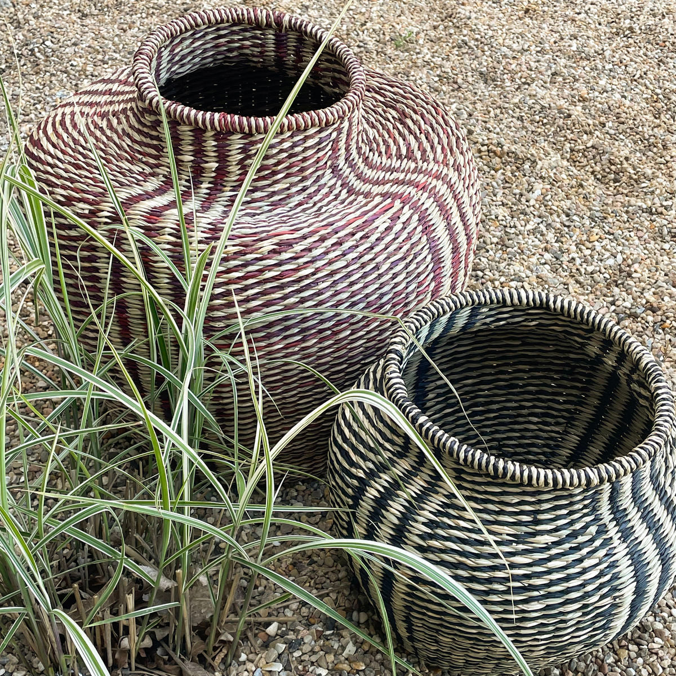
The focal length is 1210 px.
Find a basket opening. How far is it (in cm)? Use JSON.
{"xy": [530, 386], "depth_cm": 138.7}
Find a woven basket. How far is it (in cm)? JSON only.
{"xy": [297, 214], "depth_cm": 124.3}
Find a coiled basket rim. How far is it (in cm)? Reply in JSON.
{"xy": [231, 118], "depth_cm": 121.5}
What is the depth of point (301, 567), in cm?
134.4
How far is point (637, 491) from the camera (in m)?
1.127
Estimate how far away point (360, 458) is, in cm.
117.8
